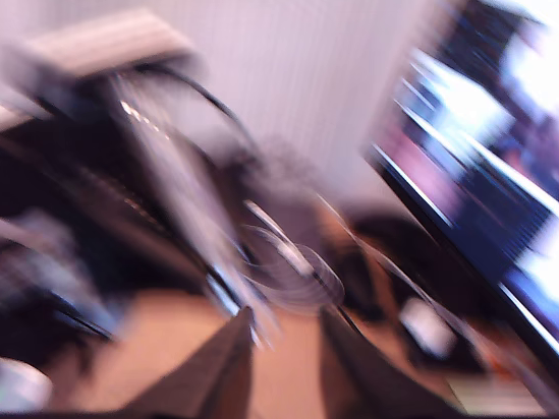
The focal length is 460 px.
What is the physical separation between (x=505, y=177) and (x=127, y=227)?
0.528m

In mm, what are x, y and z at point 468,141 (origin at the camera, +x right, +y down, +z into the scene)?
(264, -95, 653)

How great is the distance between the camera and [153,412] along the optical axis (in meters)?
0.077

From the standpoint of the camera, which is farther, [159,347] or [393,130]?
[393,130]

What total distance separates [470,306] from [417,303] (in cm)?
8.7

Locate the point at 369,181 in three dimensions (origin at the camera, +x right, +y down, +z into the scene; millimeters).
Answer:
(202, -63, 1048)

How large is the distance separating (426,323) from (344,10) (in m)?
0.553

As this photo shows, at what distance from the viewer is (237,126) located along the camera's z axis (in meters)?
0.925

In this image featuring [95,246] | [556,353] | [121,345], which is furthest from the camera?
[121,345]

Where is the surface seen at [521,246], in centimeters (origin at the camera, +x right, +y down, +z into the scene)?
(29.5, 4.6, 56.7)

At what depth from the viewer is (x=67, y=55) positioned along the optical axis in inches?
9.09

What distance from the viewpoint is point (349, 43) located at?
86.6 cm

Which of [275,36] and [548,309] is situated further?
[275,36]

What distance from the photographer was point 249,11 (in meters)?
0.806

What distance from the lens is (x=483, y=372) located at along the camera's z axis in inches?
25.20

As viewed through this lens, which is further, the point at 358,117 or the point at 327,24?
the point at 358,117

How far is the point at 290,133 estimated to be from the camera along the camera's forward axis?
95.3 cm

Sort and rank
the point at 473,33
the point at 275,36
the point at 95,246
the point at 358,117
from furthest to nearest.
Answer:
the point at 358,117, the point at 275,36, the point at 473,33, the point at 95,246

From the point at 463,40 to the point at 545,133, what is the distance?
8.16 inches

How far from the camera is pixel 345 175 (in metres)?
1.031

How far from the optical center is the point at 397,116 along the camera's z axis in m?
0.826

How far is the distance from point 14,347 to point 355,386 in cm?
54.0
